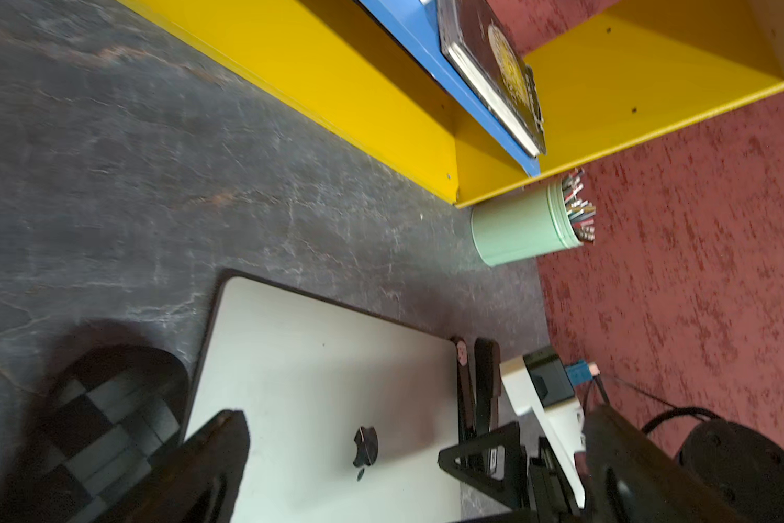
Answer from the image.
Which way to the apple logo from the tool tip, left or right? left
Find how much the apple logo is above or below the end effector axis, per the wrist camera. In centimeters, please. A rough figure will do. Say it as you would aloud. twenty-two centimetres down
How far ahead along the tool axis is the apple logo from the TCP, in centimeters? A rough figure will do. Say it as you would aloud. thirteen centimetres
